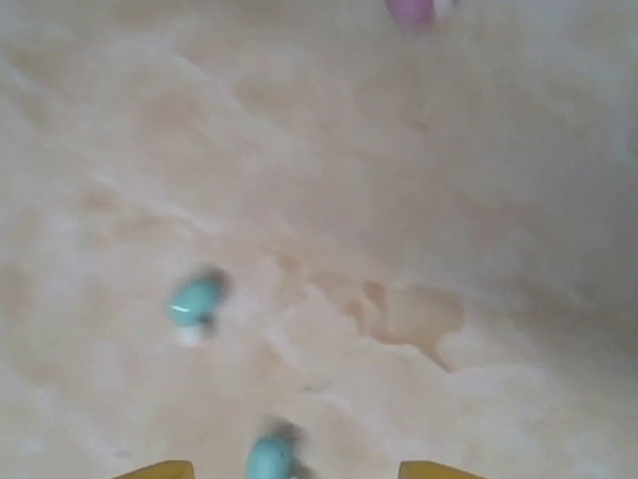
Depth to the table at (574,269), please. 224 millimeters
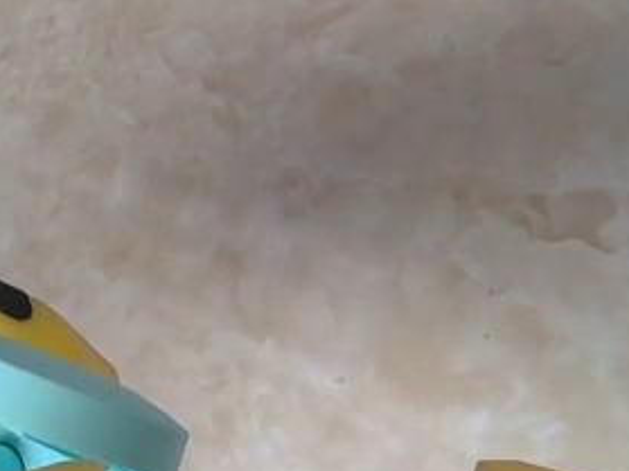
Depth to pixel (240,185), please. 486 millimeters
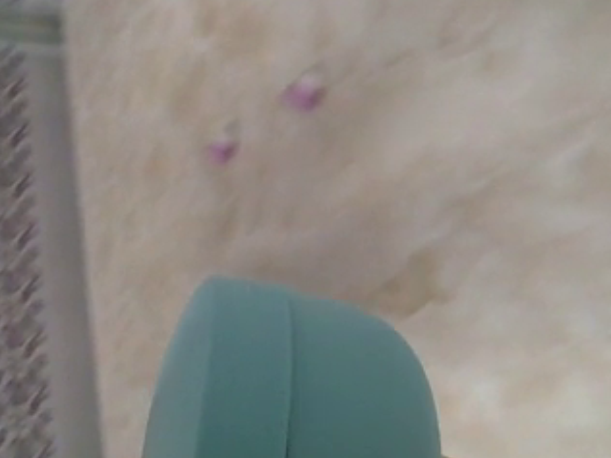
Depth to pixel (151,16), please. 623 millimeters
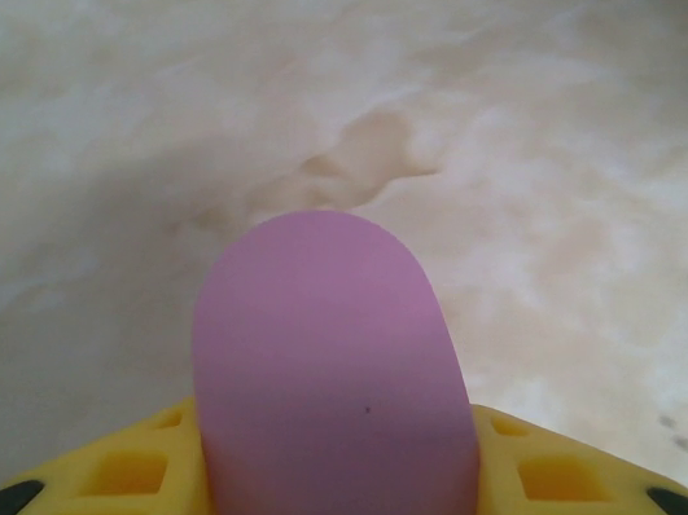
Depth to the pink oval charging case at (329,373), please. 74 millimeters
